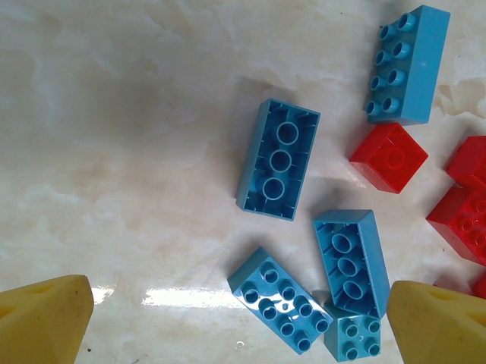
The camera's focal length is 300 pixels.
(1) For alignment with the red brick seen at (388, 157), is a rightward move of the end effector required? Answer in JSON.
Solution: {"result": true}
(2) How far away along the pointing direction is the red brick seen at (388, 157) from the gripper fingertips? In inches, please. Answer in JSON.
Solution: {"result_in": 4.0}
